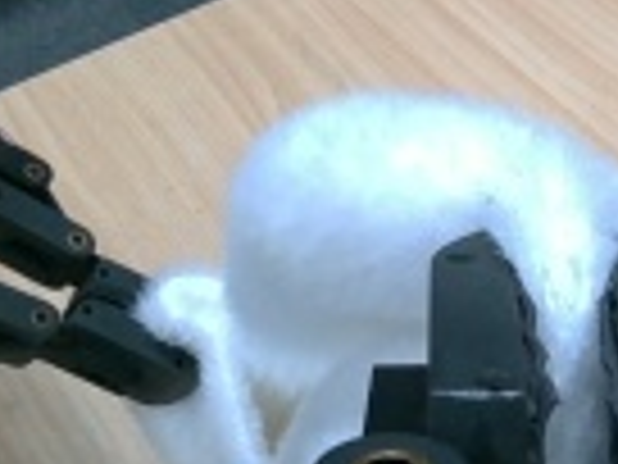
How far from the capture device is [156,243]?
42.2 centimetres

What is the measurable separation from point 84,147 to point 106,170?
0.02 meters

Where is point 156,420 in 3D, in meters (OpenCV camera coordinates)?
(-0.042, 0.053, 0.287)

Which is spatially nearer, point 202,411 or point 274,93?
point 202,411

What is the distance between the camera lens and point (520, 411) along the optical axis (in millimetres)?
76

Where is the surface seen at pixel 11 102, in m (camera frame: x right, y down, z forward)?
(-0.135, -0.060, 0.487)

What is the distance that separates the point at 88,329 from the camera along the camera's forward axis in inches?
10.15

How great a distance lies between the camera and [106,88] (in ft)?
1.60

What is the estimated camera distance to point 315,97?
46.8cm

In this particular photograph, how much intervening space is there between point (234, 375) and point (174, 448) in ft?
0.10

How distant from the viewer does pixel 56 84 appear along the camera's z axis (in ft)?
1.61

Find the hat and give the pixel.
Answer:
[415,193]

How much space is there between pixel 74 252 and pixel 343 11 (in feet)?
0.91

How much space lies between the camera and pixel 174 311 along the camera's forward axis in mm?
272

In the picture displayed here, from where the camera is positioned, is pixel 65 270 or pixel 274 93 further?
pixel 274 93

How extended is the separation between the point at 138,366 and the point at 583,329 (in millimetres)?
185

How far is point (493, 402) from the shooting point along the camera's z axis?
0.248 feet
